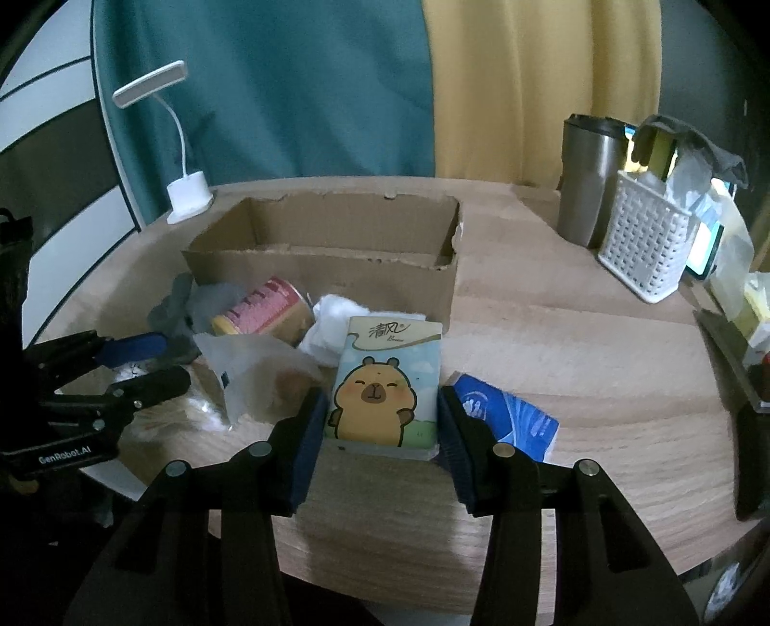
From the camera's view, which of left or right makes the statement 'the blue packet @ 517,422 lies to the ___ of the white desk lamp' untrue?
left
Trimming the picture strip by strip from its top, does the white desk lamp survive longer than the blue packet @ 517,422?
no
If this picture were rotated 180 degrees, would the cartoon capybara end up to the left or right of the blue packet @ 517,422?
right
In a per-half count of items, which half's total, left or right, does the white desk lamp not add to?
right
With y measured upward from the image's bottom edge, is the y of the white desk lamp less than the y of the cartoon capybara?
no
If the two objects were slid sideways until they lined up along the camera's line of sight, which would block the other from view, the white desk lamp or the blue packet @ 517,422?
the blue packet
